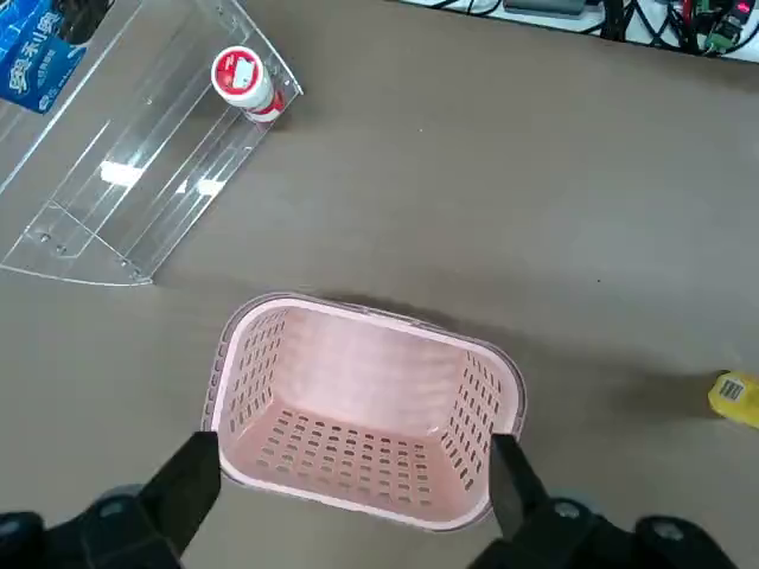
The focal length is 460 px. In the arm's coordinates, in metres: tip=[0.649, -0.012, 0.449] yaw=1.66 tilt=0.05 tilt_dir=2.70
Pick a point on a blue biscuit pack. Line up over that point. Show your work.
Blue biscuit pack: pixel (45, 34)
Going straight down, the gripper lands at: (370, 319)
Error right in the picture ≈ -0.236 m
Error up in the picture ≈ 0.225 m
Picture right, in the arm's axes = (cos(yaw), sin(yaw)) = (cos(1.66), sin(1.66)) = (-0.089, 0.996)
Picture up, in the arm's axes = (-sin(yaw), cos(yaw)) = (-0.996, -0.089)
Move = error right × picture right + error up × picture up = -0.236 × (-0.089, 0.996) + 0.225 × (-0.996, -0.089) = (-0.203, -0.255) m
New position = tip + move = (0.649, -0.012) + (-0.203, -0.255) = (0.446, -0.267) m
Distance to move = √((-0.203)² + (-0.255)²) = 0.326 m
Lined up before moving (within 0.02 m)? 0.326 ≥ 0.02, so no
